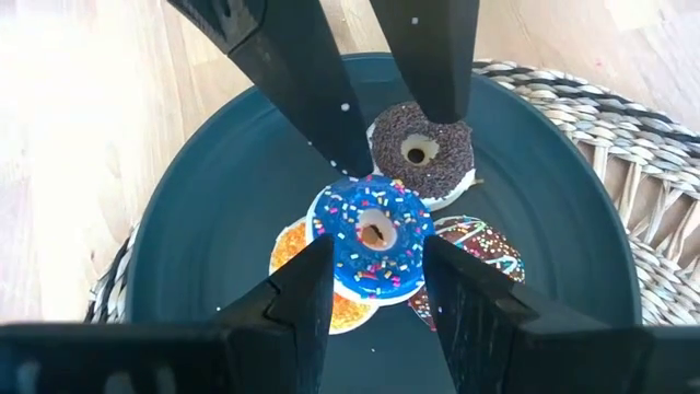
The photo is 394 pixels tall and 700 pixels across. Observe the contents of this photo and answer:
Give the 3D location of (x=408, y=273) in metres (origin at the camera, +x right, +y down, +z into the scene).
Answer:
(0.019, 0.026, 0.117)

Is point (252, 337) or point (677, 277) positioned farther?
point (677, 277)

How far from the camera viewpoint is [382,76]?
161mm

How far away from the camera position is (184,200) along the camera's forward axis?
151 millimetres

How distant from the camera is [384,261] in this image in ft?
0.387

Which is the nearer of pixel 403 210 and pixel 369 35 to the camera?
pixel 403 210

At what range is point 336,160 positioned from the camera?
0.078 m

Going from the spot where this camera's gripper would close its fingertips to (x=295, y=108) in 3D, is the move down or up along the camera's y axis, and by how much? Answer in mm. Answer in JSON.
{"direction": "up", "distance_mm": 36}

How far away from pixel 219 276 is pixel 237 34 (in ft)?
0.391

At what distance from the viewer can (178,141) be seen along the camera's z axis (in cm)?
18.8

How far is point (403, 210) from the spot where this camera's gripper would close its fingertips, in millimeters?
24

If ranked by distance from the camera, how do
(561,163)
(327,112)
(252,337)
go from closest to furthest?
(252,337) < (327,112) < (561,163)

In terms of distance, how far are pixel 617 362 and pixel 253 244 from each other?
143 mm

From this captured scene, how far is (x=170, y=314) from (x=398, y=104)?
13.1 cm

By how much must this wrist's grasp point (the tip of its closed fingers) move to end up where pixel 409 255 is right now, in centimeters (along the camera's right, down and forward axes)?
(1.0, 0.2, 1.1)

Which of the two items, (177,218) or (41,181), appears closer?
(177,218)

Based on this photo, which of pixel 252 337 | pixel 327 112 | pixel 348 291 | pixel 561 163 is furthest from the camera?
pixel 561 163

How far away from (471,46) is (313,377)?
0.082 meters

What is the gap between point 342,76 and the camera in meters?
0.066

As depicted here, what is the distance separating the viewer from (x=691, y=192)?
6.57 inches

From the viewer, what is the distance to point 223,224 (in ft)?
0.526

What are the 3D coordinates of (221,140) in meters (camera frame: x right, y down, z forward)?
(-0.056, -0.024, 0.155)

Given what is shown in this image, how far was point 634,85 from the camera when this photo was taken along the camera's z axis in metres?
0.184

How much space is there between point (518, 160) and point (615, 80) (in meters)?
0.085

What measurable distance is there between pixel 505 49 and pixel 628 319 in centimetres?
14.0

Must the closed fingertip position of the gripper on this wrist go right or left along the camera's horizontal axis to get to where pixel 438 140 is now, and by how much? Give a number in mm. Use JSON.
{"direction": "right", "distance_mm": 27}

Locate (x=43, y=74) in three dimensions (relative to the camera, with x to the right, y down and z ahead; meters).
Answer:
(-0.175, -0.069, 0.201)
